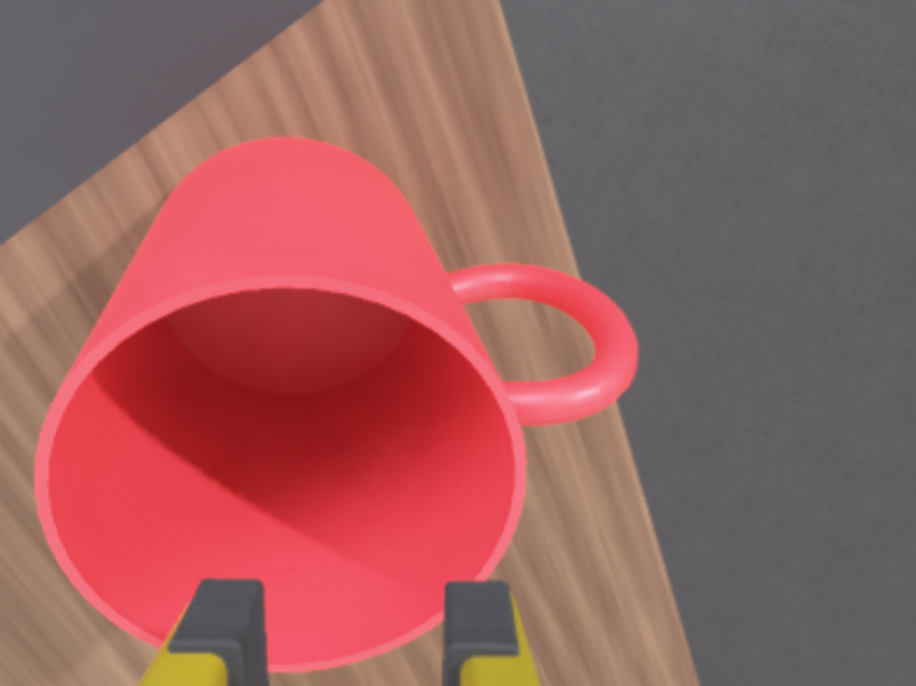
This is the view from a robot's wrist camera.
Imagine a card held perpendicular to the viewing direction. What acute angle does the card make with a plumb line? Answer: 62°.
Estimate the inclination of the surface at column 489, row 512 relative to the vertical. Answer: 2°.
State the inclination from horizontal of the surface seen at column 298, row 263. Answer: 89°.
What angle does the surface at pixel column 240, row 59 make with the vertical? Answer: 84°.
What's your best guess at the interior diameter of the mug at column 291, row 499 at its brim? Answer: 9.1 centimeters.
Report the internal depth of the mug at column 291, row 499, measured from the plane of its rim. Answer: 11.6 centimeters.
